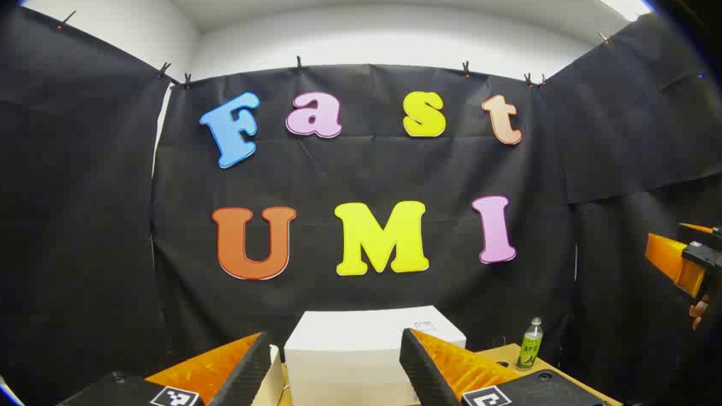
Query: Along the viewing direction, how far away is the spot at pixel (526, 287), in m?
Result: It's 0.91 m away.
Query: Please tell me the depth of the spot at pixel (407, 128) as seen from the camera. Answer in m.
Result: Approximately 1.04 m.
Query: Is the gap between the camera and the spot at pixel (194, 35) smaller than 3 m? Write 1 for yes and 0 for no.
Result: 1
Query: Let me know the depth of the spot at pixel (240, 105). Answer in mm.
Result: Maybe 983 mm.
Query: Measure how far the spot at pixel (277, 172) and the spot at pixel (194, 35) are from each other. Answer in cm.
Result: Roughly 182 cm in a straight line.
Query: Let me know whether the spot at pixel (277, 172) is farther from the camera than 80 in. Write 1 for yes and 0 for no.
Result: 0
